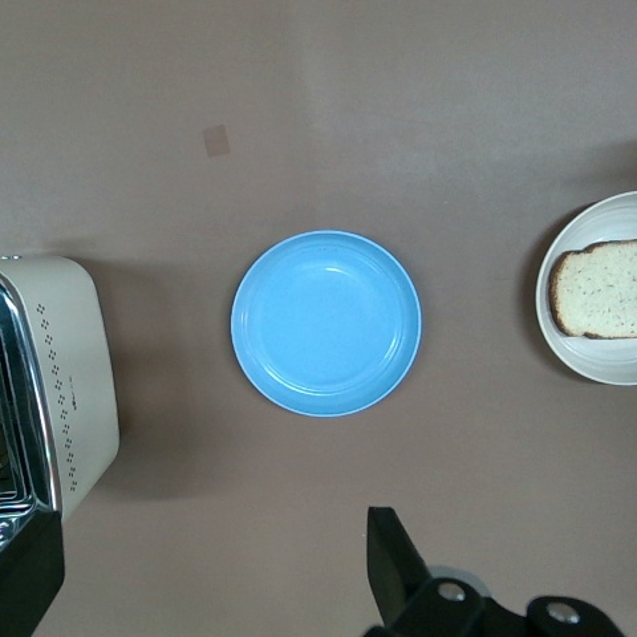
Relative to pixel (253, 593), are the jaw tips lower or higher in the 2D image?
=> The jaw tips are higher in the 2D image.
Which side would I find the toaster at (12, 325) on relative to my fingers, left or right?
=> Left, that's it.
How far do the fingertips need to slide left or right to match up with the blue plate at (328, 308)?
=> 9.3 cm to the right, roughly.
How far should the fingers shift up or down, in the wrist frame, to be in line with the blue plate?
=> About 4.5 cm up.
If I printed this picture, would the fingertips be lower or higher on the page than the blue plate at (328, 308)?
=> In the picture, the fingertips appear lower than the blue plate at (328, 308).
